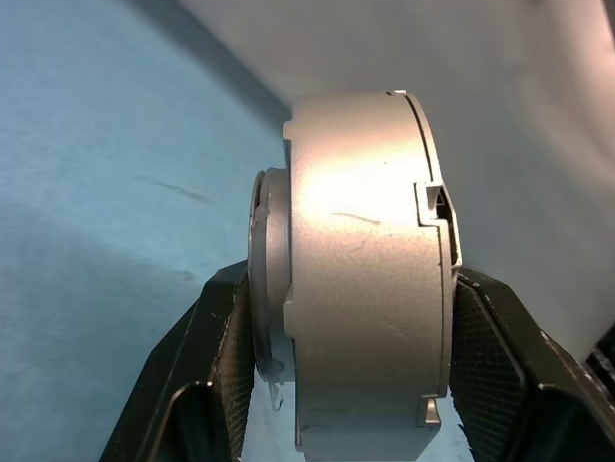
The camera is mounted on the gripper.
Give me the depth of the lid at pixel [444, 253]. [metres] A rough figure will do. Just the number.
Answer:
0.07
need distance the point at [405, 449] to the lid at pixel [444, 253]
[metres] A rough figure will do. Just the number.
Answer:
0.05
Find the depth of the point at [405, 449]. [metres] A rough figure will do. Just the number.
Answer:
0.09
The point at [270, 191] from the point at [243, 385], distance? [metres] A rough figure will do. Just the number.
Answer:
0.04
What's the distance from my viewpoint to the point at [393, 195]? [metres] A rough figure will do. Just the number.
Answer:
0.08
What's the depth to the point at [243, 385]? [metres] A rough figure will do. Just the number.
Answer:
0.08
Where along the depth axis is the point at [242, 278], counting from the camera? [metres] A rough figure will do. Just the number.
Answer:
0.09
